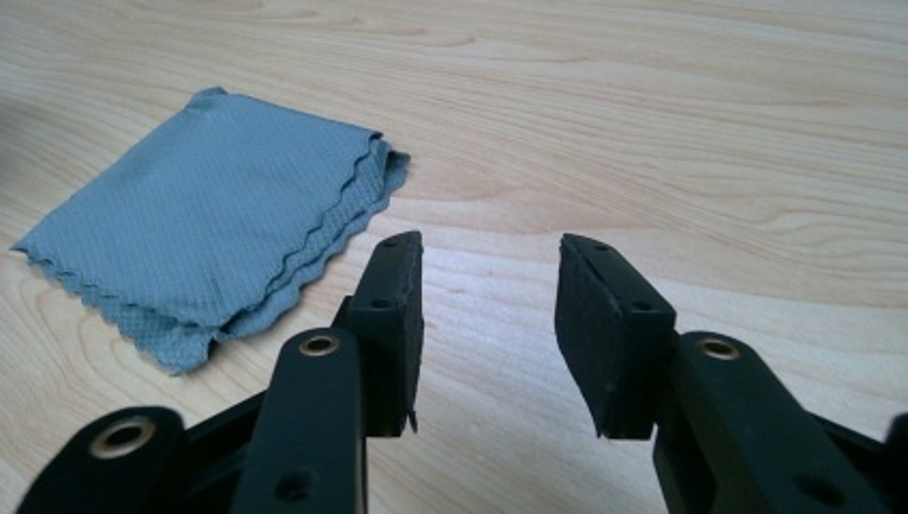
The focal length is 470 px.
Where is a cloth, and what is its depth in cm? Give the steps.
Position in the image: (187, 243)
Edge pixels: (108, 320), (313, 116)
Size in pixels = sqrt((313 - 108)**2 + (320 - 116)**2) = 289 px
Physical size ~ 12.3 cm
Depth = focal length * physical size / size in pixels = 470 * 12.3 / 289 = 20.0 cm
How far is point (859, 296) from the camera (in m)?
0.15
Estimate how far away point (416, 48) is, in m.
0.27
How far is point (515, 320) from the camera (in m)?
0.16
